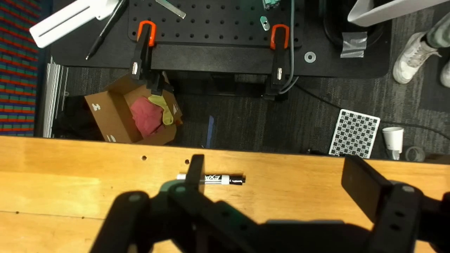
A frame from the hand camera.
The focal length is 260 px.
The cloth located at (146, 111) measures 14.0 centimeters across.
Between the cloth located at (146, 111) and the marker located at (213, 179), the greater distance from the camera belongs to the cloth.
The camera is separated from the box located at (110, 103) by 109.5 centimeters.
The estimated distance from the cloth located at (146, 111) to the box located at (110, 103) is 16.9 centimeters.
